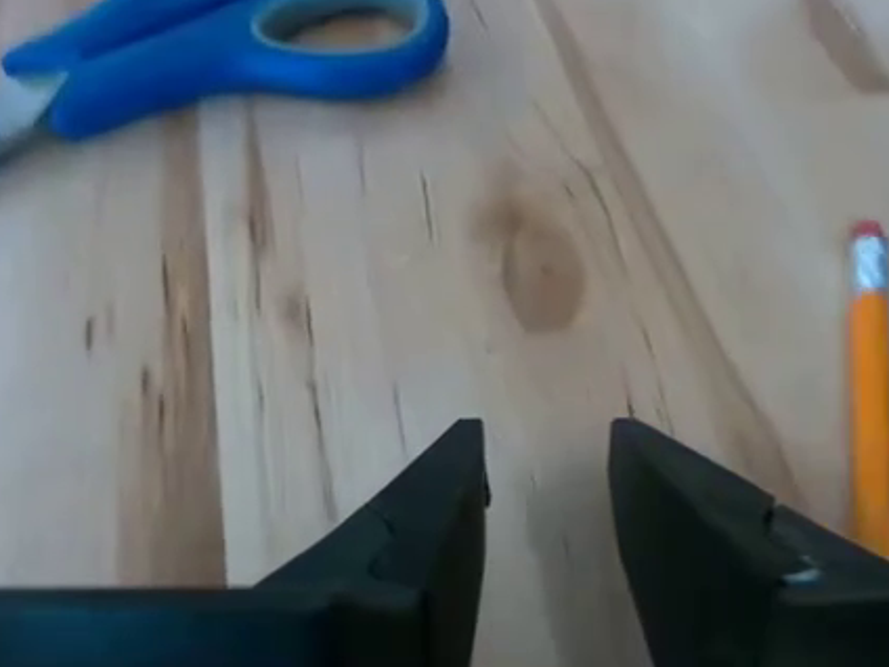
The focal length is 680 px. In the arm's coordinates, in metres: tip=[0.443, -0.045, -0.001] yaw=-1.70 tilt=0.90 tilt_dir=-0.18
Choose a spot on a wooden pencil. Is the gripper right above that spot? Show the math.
Wooden pencil: pixel (871, 395)
Going straight down, the gripper lands at: (550, 477)
Error right in the picture ≈ 0.063 m
Error up in the picture ≈ 0.017 m
Picture right, in the arm's axes = (cos(yaw), sin(yaw)) = (cos(-1.70), sin(-1.70)) = (-0.129, -0.992)
Picture up, in the arm's axes = (-sin(yaw), cos(yaw)) = (0.992, -0.129)
Move = error right * picture right + error up * picture up = 0.063 * (-0.129, -0.992) + 0.017 * (0.992, -0.129) = (0.009, -0.065) m
Target = tip + move = (0.443, -0.045) + (0.009, -0.065) = (0.452, -0.110) m
Distance to move = sqrt(0.009^2 + (-0.065)^2) = 0.066 m
Lined up (within 0.02 m)? 0.066 >= 0.02, so no
